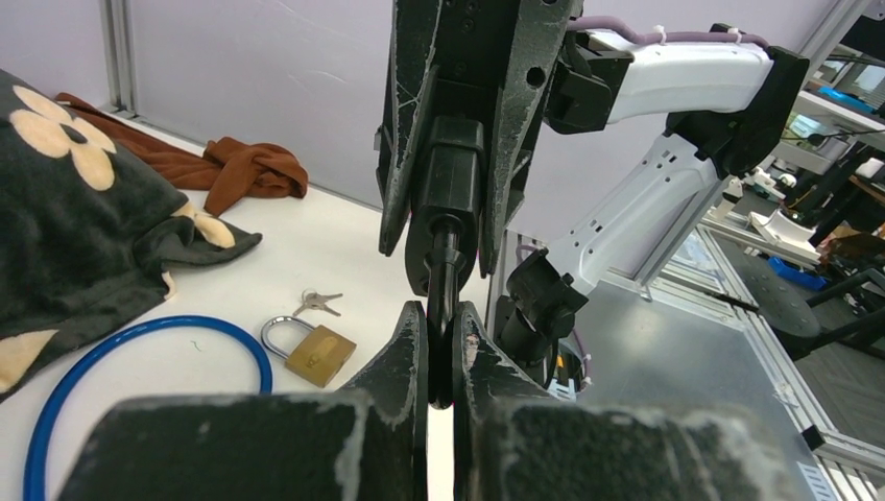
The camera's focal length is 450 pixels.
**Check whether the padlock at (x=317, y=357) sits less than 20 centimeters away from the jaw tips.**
no

